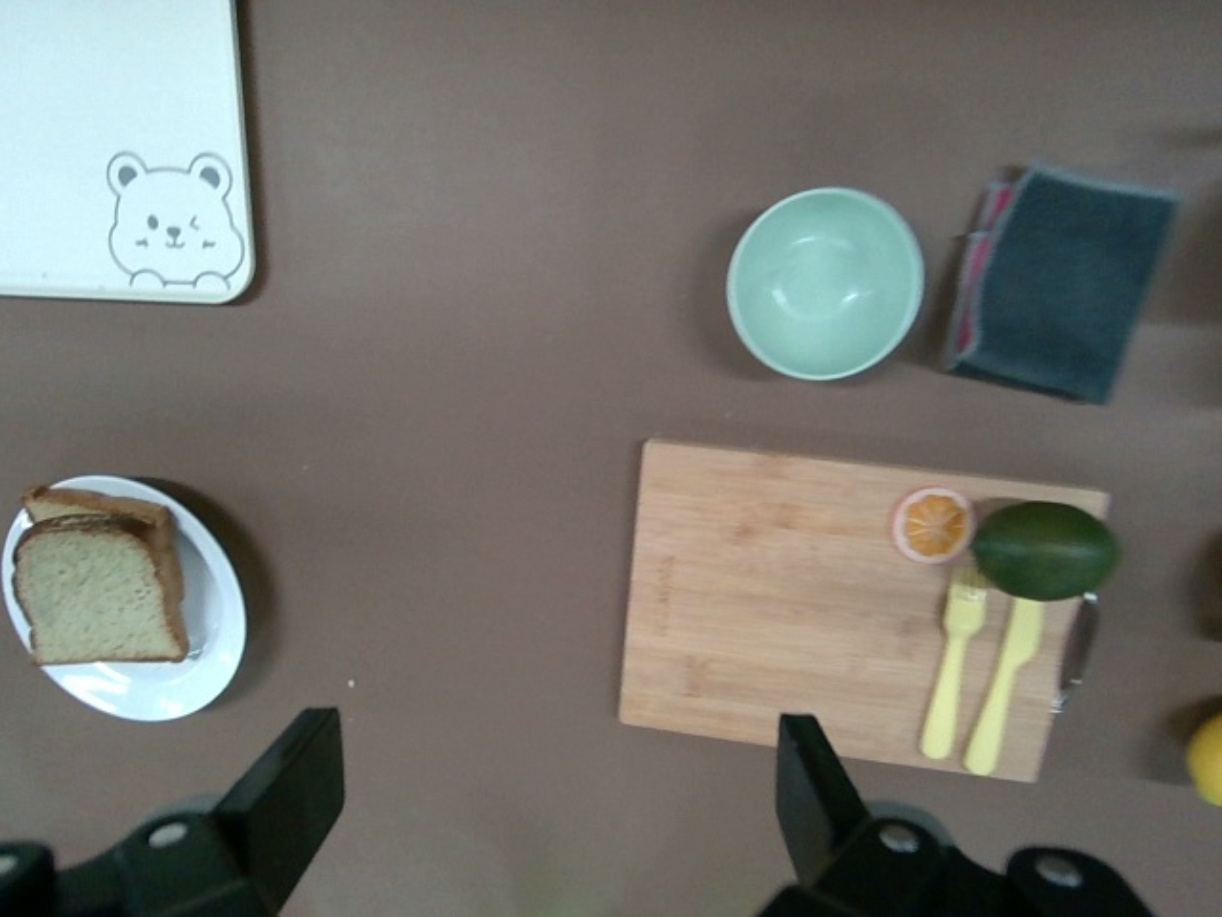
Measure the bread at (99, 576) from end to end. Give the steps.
Real size ≈ 14.2 cm
Opposite edges: (97, 493), (102, 659)
Size in the image = √((102 − 97)² + (659 − 493)²) = 166 px
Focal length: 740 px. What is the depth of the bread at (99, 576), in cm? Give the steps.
Distance = focal length × real size / size in the image = 740 × 14.2 / 166 = 63.3 cm
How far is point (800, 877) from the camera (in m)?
0.128
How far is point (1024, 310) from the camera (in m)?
0.489
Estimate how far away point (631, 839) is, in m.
0.647
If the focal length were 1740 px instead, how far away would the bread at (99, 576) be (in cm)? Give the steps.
Distance = focal length × real size / size in the image = 1740 × 14.2 / 166 = 148.8 cm
